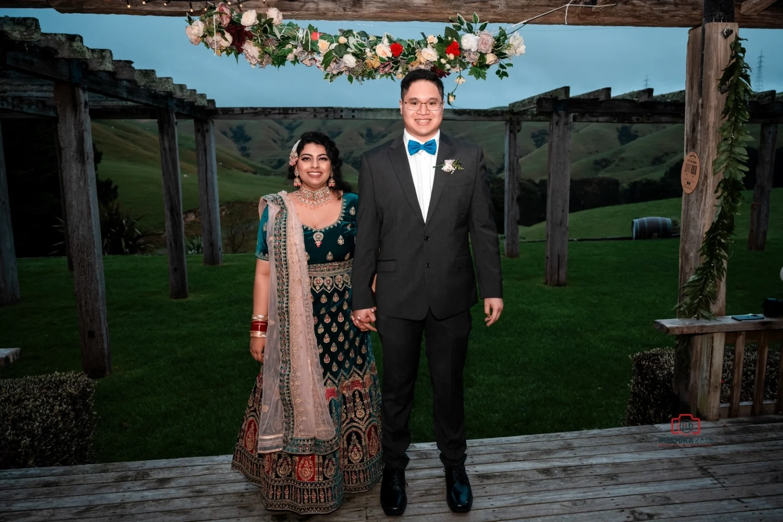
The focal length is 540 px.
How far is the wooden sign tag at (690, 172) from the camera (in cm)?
398.6
